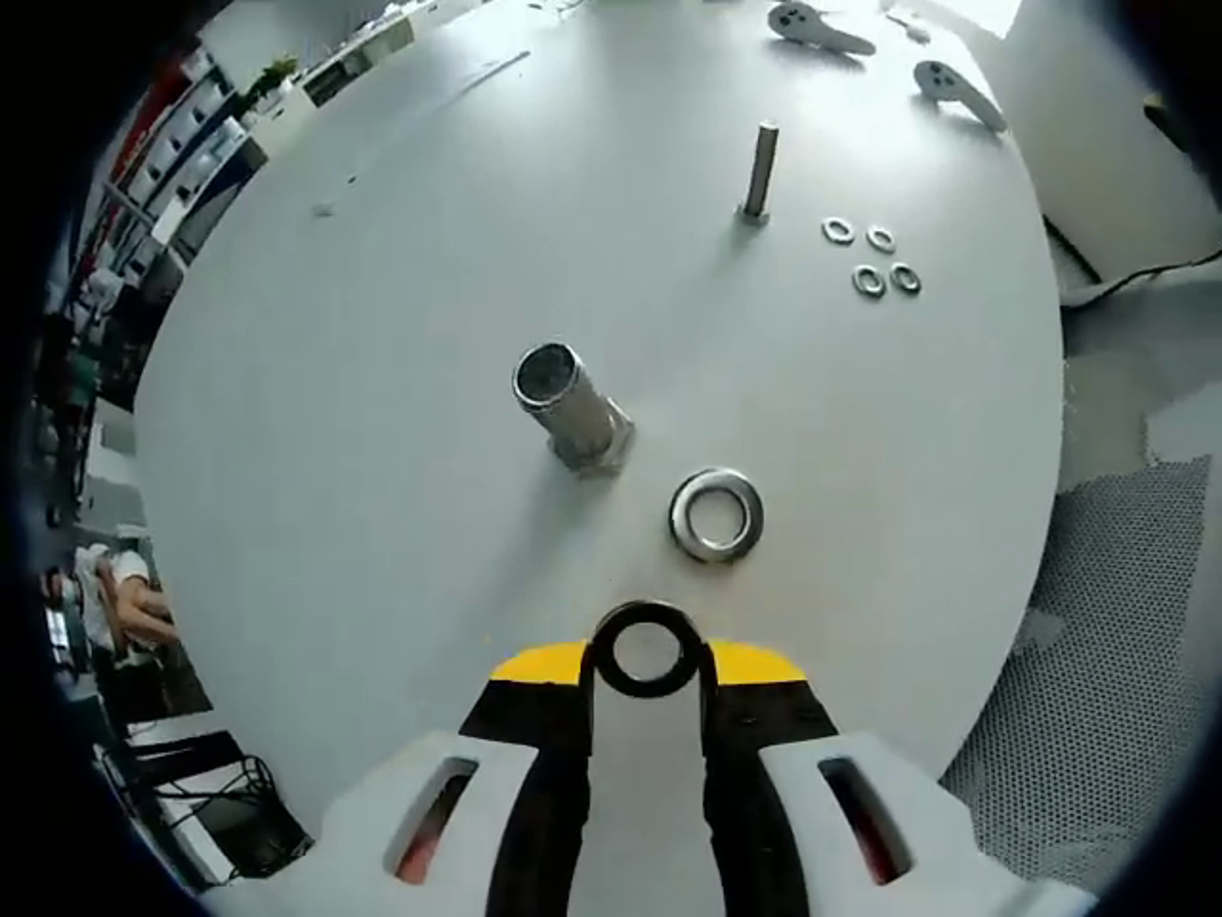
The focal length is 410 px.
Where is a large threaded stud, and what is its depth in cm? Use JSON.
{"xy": [569, 405], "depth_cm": 10.0}
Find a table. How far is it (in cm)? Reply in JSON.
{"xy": [382, 383], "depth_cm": 17.4}
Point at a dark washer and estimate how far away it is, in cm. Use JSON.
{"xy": [646, 650], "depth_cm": 14.1}
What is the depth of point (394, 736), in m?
0.14
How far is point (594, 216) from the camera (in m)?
0.18
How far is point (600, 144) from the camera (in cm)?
19.8
